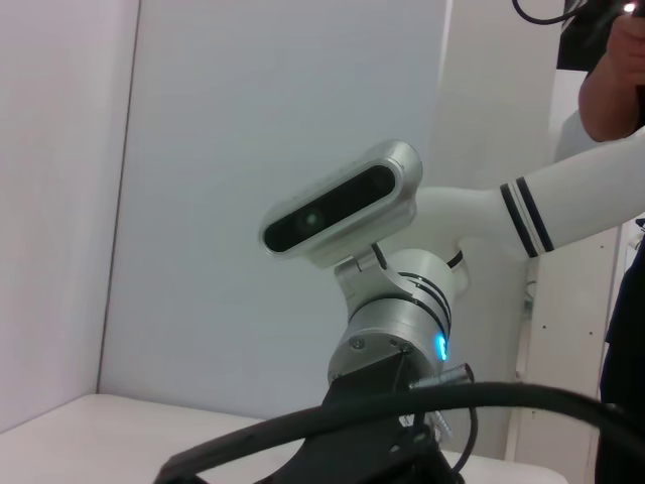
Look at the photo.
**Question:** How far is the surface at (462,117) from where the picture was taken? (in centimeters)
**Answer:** Approximately 167.0 cm.

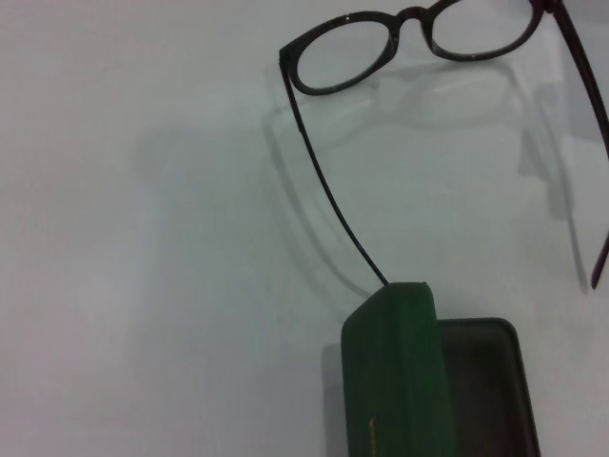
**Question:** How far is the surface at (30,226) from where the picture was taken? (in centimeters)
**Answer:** Approximately 32.3 cm.

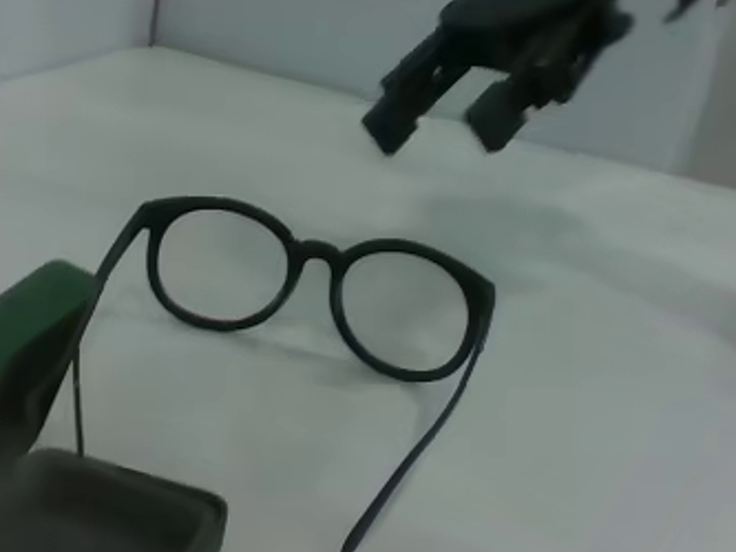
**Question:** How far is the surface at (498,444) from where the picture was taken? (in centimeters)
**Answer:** Approximately 49.6 cm.

